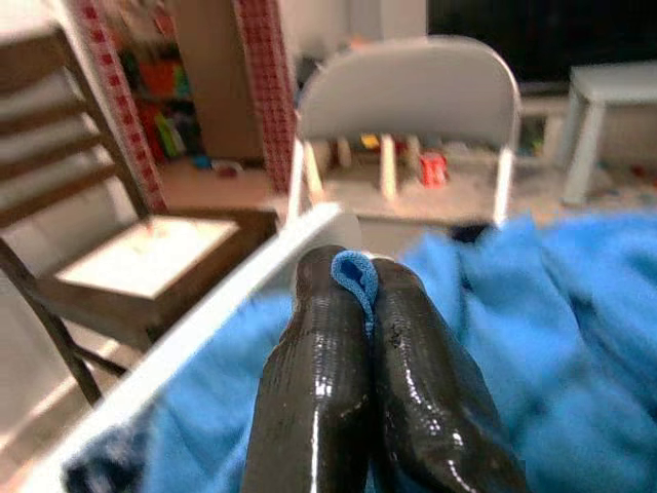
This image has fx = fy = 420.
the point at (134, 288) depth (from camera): 781 mm
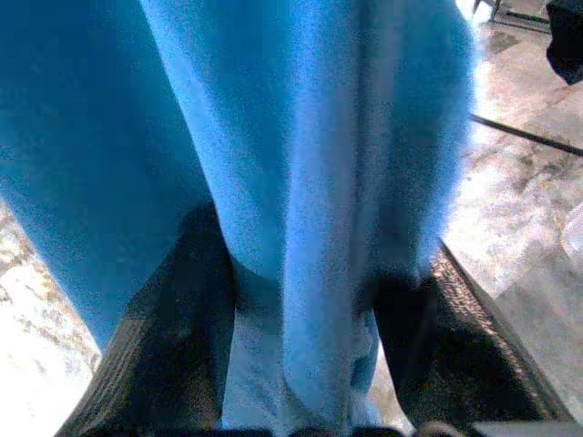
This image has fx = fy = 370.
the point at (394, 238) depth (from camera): 63 mm
